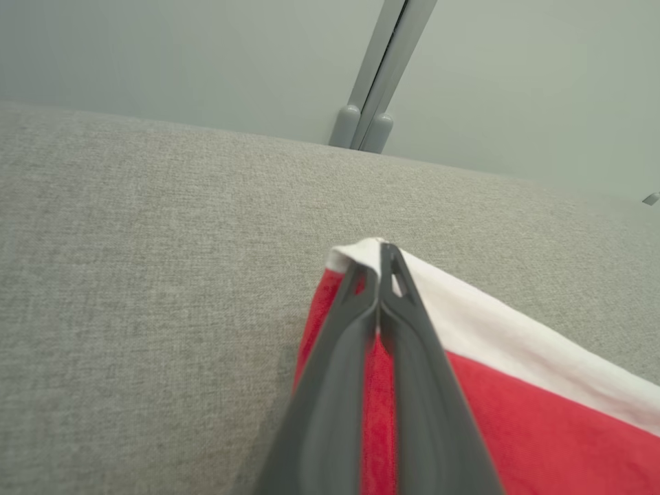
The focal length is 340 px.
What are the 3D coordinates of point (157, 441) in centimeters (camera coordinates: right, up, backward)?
(-5.4, -6.0, -11.1)

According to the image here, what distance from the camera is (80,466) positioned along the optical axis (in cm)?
10.2

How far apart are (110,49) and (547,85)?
746 millimetres

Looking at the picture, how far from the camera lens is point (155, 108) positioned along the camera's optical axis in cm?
54.2

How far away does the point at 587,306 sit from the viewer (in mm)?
217

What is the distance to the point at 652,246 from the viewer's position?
1.087 feet

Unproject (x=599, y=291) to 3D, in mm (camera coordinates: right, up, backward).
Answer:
(204, -34, -233)

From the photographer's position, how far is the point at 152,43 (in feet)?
1.537

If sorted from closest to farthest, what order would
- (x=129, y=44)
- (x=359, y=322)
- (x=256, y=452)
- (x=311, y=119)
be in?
(x=359, y=322) → (x=256, y=452) → (x=129, y=44) → (x=311, y=119)

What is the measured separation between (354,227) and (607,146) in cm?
92.6

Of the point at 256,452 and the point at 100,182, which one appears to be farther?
the point at 100,182

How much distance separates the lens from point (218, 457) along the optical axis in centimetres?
11.2

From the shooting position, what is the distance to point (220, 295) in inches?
5.84

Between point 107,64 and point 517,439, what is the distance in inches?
24.36

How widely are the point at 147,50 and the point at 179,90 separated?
0.065 m

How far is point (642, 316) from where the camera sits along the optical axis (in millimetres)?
231

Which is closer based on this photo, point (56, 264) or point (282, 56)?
point (56, 264)
